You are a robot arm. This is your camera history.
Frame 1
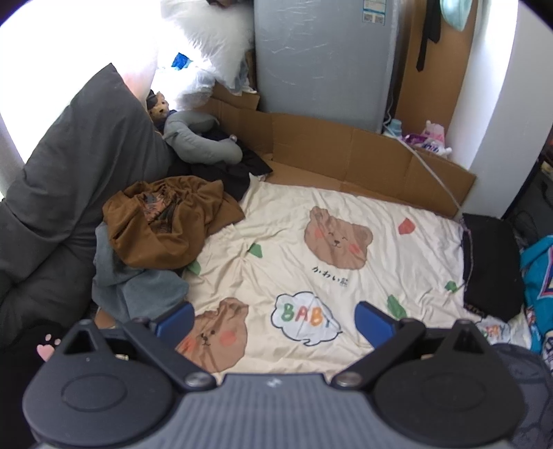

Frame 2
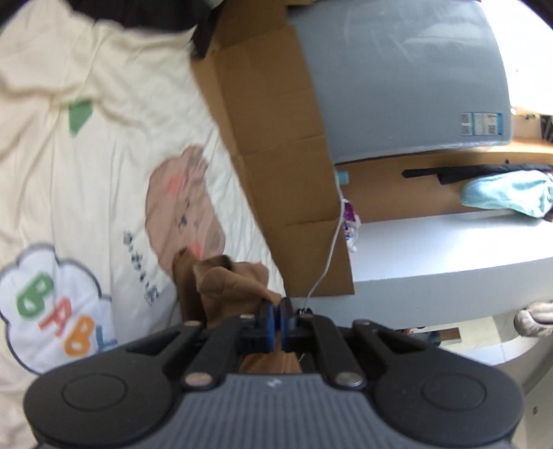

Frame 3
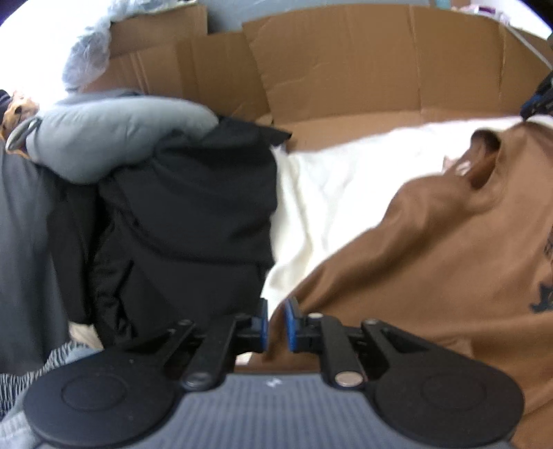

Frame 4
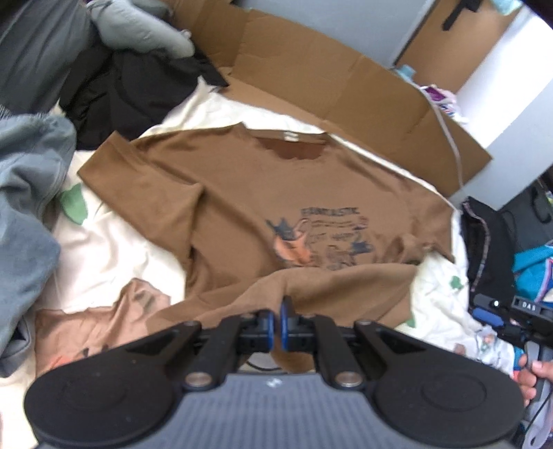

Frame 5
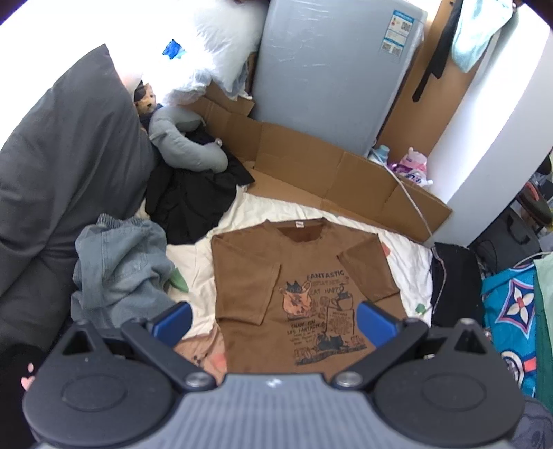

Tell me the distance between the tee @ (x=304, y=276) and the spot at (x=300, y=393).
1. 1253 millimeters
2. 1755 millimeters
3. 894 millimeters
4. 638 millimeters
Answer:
4
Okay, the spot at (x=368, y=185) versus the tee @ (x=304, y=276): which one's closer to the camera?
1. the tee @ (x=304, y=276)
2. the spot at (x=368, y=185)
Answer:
1
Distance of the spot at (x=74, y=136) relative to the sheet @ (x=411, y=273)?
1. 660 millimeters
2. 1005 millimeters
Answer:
2
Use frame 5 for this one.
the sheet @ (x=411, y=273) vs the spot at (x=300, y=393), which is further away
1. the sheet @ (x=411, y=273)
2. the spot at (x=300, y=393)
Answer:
1
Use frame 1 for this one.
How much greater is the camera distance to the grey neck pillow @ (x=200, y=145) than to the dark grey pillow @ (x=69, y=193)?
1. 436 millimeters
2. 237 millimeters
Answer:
2
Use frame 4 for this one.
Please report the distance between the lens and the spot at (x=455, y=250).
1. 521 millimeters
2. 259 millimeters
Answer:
1
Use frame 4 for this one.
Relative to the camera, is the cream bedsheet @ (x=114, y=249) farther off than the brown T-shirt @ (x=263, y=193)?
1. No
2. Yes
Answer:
1
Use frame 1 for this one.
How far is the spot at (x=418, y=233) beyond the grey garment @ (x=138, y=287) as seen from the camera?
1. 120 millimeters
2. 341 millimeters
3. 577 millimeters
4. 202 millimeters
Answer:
4
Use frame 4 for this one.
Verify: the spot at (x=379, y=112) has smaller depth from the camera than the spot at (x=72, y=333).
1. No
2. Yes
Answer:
1
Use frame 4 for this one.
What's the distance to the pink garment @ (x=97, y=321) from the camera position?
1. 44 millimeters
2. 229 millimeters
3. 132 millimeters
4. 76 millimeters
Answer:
2
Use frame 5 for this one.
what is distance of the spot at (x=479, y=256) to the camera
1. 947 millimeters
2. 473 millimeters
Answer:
1
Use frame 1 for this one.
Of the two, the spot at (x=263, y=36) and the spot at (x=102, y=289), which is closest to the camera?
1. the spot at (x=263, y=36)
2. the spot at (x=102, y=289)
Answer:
2
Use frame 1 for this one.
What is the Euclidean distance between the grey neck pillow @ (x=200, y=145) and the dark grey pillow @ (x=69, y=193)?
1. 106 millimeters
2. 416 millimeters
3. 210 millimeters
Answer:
2
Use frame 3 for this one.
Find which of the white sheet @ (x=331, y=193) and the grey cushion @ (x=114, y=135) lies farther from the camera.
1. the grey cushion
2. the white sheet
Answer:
2
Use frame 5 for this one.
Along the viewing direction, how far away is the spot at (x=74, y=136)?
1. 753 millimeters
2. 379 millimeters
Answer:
2
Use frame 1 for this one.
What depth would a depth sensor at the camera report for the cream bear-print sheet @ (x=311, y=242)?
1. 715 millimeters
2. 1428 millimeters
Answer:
1
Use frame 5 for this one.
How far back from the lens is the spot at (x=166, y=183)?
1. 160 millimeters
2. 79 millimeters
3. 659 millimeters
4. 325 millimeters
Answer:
3
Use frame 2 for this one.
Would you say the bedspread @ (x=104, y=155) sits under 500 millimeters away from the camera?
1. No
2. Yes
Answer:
2
